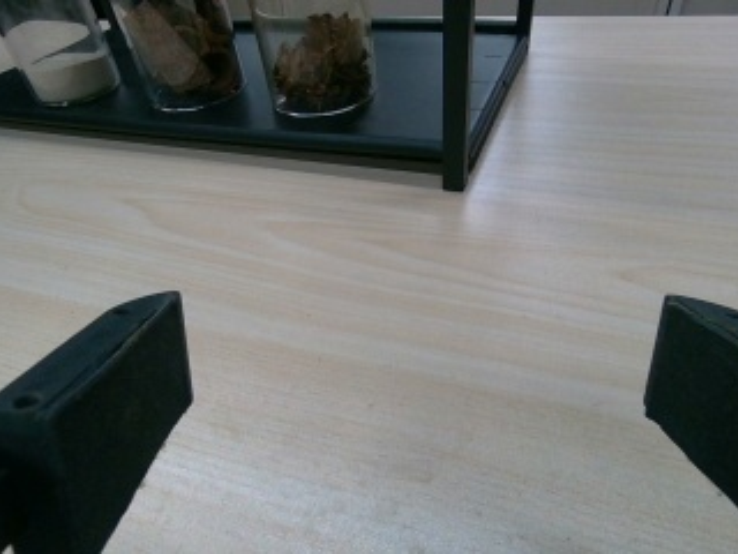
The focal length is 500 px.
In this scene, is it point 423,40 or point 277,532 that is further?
point 423,40

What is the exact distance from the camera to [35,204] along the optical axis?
26.0 centimetres

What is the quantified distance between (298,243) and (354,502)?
11.5 centimetres

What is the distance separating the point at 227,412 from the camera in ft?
0.50

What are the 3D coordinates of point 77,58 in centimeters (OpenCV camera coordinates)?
(-19.0, -14.2, 32.4)

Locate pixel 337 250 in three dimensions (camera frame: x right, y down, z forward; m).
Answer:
(-0.013, -0.011, 0.208)

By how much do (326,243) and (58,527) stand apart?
0.539ft

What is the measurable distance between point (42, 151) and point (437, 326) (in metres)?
0.28

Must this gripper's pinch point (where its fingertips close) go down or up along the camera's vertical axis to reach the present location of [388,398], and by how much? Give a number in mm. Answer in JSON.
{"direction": "down", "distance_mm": 30}

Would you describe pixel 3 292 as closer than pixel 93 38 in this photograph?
Yes

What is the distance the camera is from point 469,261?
0.641 feet

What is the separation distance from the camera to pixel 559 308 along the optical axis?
17.3cm

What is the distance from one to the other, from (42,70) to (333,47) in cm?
20.1

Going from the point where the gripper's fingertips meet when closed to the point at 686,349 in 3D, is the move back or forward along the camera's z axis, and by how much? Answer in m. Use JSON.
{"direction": "back", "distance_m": 0.036}

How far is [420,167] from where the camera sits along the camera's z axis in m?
0.25

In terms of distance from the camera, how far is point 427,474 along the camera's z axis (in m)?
0.13

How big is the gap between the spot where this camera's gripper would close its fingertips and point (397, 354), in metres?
0.06

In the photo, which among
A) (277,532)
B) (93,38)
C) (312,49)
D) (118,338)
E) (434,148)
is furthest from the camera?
(93,38)

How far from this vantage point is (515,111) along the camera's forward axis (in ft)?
0.96

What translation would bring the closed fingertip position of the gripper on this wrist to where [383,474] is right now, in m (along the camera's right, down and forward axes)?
(-0.005, 0.046, 0.021)

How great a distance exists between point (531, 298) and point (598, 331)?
0.080ft

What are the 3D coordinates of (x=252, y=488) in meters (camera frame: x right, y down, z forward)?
(-0.031, 0.056, 0.133)

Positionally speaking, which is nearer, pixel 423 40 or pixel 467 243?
pixel 467 243

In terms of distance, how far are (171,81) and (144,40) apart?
26mm

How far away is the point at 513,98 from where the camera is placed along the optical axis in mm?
309

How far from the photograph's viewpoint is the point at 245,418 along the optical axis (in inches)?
5.91

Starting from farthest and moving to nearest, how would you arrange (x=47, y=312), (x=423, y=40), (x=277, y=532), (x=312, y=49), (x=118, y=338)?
(x=423, y=40), (x=312, y=49), (x=47, y=312), (x=277, y=532), (x=118, y=338)
